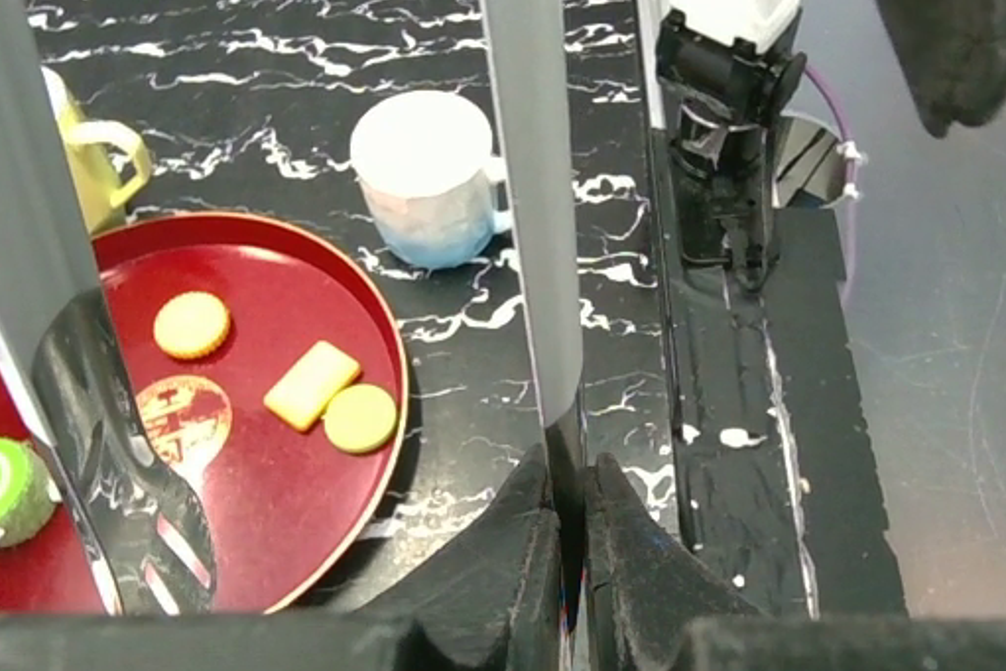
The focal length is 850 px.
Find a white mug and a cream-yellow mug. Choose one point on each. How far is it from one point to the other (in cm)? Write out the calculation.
White mug: at (430, 168), depth ≈ 52.9 cm
Cream-yellow mug: at (105, 187), depth ≈ 56.7 cm
Difference in the image plane ≈ 22.6 cm
Depth difference = 56.7 - 52.9 = 3.8 cm
Total distance = √(difference in the image plane² + depth difference²) = √(22.6² + 3.8²) = 22.9 cm
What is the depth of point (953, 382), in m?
0.56
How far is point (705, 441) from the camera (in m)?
0.54
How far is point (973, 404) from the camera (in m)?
0.55
